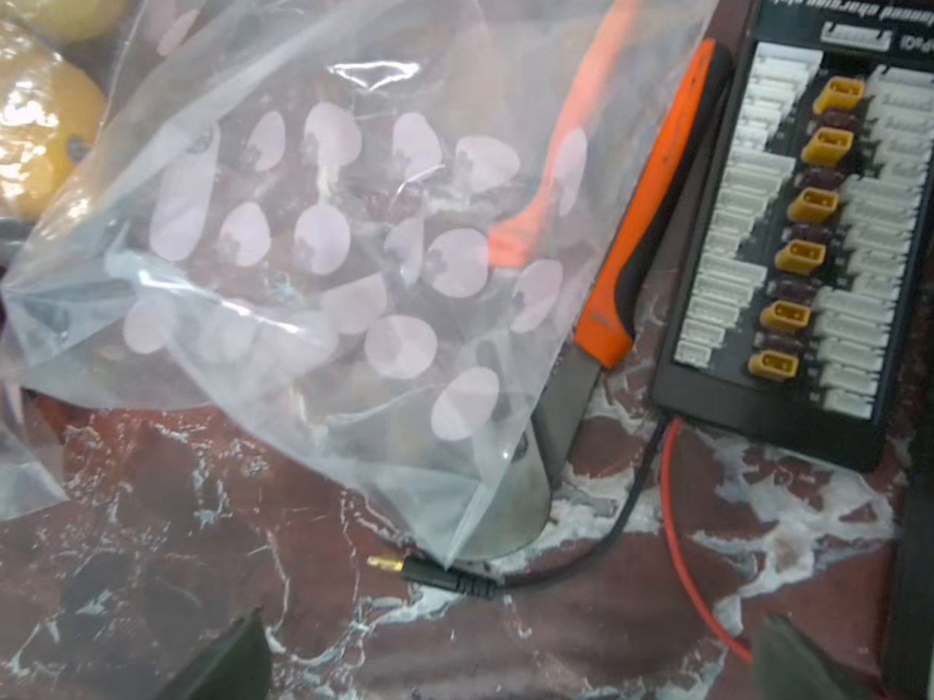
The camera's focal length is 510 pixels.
Say someone nudges the black charging board seen at x=814, y=219 straight away from the middle of the picture. Would it slide left or right?
Answer:
right
If the gripper's lateral error is its position minus the orange-handled knife seen at x=642, y=219's, with rightward positive in the camera view, is that error positive or negative?
Answer:
negative
